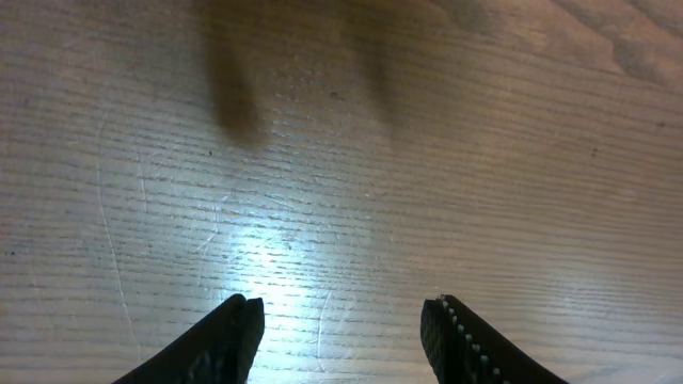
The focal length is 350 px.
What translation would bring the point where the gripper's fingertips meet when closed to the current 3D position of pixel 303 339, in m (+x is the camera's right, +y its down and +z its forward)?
(-0.019, 0.040, 0.079)

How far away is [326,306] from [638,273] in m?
0.195

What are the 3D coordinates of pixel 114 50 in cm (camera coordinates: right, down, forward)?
(-7.5, -4.6, 11.2)

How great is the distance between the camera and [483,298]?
190mm

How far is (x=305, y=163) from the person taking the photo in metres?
0.140

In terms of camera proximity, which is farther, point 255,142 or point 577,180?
point 577,180

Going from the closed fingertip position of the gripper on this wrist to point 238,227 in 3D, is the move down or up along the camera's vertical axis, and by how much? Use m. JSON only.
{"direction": "up", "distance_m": 0.019}

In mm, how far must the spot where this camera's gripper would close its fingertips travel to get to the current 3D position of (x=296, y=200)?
62

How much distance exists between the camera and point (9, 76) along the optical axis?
109mm

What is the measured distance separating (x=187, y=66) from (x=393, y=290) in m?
0.134

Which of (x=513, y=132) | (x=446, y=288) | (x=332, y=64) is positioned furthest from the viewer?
(x=446, y=288)

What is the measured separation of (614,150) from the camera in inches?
6.75

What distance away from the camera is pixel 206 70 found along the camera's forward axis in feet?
0.394

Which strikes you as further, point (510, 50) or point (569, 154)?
point (569, 154)

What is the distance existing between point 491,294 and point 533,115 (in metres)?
0.098

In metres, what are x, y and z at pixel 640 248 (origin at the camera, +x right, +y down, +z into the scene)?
(0.176, 0.033, 0.203)

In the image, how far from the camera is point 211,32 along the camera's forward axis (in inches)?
4.57

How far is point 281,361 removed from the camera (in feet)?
0.577

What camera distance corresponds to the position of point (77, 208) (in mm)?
128

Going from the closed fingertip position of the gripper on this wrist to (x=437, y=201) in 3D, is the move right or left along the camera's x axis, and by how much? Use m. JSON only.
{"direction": "right", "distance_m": 0.044}

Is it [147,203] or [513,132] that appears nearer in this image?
[147,203]

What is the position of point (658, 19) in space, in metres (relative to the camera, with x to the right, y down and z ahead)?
(0.137, -0.075, 0.150)

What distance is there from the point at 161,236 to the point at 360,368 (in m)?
0.125

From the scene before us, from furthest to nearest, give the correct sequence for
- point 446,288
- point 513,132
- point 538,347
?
point 538,347 → point 446,288 → point 513,132

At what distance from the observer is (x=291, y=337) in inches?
6.76

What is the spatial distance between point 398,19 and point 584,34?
3.29 inches

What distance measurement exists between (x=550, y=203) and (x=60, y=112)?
0.212m
